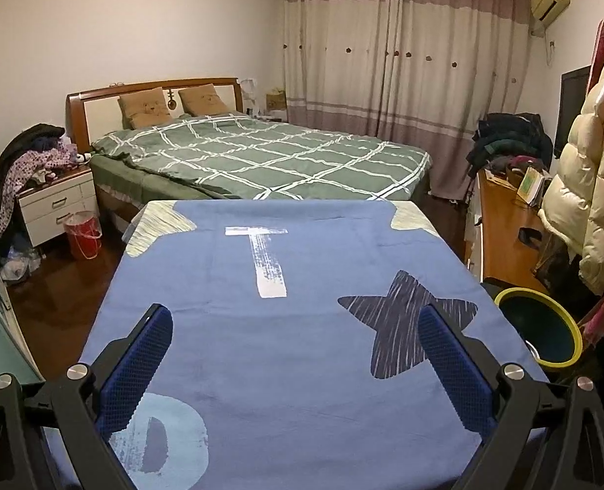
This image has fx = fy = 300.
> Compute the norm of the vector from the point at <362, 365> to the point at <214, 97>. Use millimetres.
2911 millimetres
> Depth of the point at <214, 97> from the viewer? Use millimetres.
2602 millimetres
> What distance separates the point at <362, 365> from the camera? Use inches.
13.0 inches
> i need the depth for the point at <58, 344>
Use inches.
40.8 inches
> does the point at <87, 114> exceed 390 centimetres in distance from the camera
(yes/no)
no
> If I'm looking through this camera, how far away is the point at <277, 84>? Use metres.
3.445 metres
